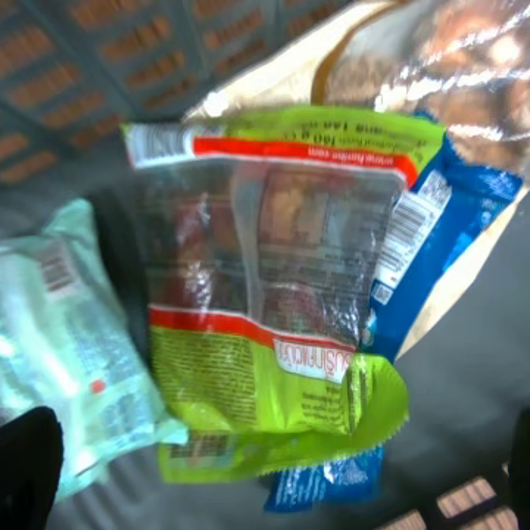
Moving straight along its axis, the tool tip reaches the level of the pale green packet @ 30,308 after 11.1 cm.
The TCP must translate sideways to align with the pale green packet @ 30,308, by 11.0 cm left.
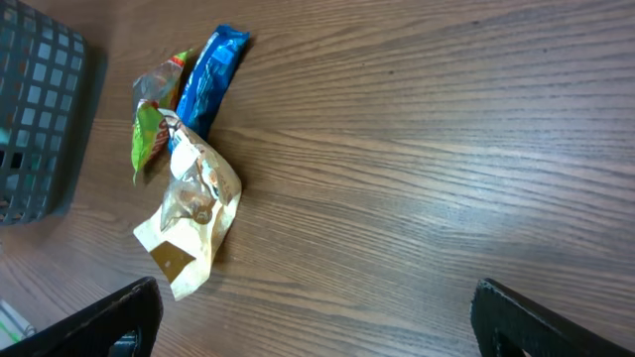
Moving straight along its axis, the tool tip reaches the level of the shiny blue packet after 35.7 cm.
The TCP must translate sideways to align with the shiny blue packet, by 13.3 cm left.
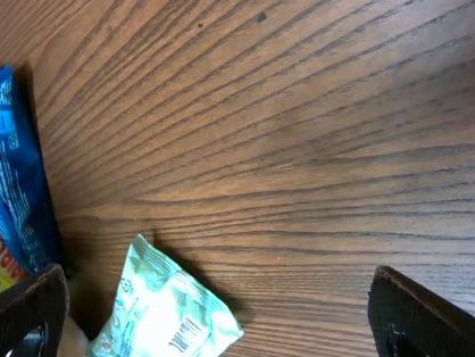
Moving straight along its axis, the tool tip reaches the level of the green packet after 8.3 cm.
The TCP must translate sideways to align with the green packet, by 2.6 cm left.
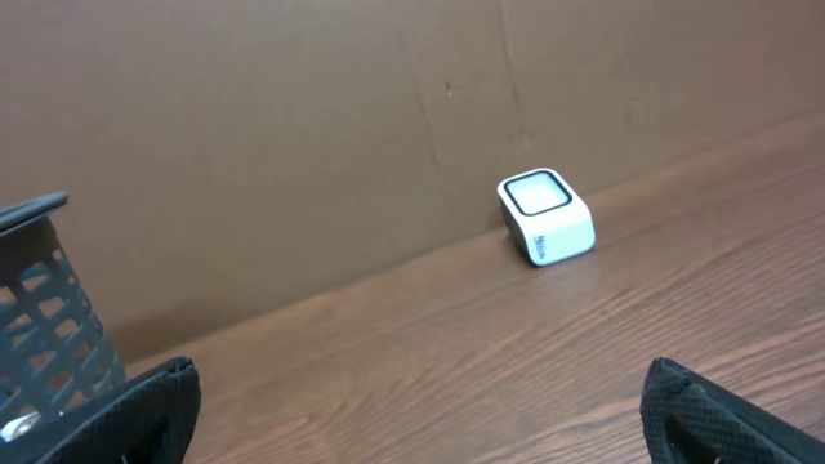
Moving straight along its axis, the tool tip reaches the level of the grey basket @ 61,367 after 15.2 cm.
The TCP must translate sideways to align with the grey basket, by 25.1 cm left.
